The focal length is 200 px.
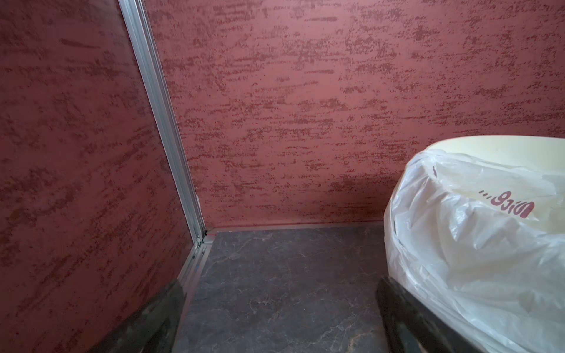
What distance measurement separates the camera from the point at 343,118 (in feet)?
1.548

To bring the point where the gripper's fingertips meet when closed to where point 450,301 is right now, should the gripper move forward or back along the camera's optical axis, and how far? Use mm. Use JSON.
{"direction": "forward", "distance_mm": 34}

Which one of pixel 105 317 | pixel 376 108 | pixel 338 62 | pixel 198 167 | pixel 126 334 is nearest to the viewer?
pixel 126 334

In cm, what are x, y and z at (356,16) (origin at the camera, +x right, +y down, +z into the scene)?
(14.9, -28.9, 38.5)

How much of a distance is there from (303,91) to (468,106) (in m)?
0.384

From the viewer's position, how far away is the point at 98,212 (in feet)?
1.008

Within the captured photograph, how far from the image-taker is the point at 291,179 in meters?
0.550

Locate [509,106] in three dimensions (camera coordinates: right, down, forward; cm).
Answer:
(52.9, -15.0, 45.7)

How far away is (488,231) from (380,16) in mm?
420

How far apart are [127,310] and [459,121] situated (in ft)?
2.588

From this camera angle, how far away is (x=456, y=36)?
399 mm

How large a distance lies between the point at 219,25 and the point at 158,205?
0.382m

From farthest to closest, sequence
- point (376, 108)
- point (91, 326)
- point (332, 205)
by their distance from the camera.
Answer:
point (332, 205) > point (376, 108) > point (91, 326)

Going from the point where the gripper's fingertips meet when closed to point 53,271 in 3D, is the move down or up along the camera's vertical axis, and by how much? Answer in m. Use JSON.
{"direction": "down", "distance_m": 0.062}

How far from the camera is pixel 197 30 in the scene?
403mm

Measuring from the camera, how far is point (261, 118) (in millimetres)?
478

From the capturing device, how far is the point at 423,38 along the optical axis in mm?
400

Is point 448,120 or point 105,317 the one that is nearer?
point 105,317

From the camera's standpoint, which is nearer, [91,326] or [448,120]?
[91,326]

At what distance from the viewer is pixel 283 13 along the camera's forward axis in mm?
386

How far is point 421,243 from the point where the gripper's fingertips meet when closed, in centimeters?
12.4

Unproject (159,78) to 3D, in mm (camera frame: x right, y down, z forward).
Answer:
(-262, -198, 431)

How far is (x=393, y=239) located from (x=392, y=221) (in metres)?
0.016

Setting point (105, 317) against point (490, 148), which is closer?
point (490, 148)

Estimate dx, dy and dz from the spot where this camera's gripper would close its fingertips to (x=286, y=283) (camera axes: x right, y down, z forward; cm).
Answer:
(1.3, 17.0, 33.6)

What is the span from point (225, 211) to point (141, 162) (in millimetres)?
264

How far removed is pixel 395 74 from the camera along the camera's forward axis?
0.429 metres
